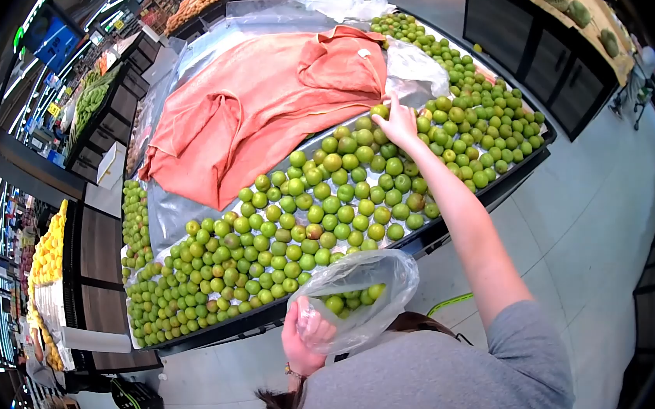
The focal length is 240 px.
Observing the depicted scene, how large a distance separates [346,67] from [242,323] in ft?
2.47

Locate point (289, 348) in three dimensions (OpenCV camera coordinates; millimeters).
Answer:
(-52, 197, 282)

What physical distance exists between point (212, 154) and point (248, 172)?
4.44 inches

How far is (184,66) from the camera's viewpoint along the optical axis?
550mm

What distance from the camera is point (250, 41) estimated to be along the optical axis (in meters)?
0.53

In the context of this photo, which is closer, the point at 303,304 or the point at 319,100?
the point at 303,304

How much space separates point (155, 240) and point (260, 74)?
1.896 feet

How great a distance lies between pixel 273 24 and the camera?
620mm

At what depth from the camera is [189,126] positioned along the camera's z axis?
1.770 ft

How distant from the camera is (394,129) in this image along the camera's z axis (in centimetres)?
44.4

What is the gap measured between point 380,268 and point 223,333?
0.50 m

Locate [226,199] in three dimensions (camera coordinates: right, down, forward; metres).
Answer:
(-0.256, -0.014, 0.568)

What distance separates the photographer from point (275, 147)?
1.830 ft

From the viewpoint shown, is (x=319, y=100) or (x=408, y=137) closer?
(x=408, y=137)

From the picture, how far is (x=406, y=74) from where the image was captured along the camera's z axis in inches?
20.08

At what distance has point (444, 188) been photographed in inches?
13.99

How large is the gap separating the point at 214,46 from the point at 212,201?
46.6 centimetres

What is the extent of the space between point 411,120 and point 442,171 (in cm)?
17.0

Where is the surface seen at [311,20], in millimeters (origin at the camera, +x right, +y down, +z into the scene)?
(-58, -689, 699)

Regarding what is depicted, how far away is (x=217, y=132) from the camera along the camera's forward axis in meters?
0.56

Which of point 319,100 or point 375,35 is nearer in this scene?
point 319,100

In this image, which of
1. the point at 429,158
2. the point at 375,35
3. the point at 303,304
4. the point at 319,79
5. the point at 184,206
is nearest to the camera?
the point at 303,304

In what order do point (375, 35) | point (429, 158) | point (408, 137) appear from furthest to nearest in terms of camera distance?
point (375, 35) > point (408, 137) > point (429, 158)
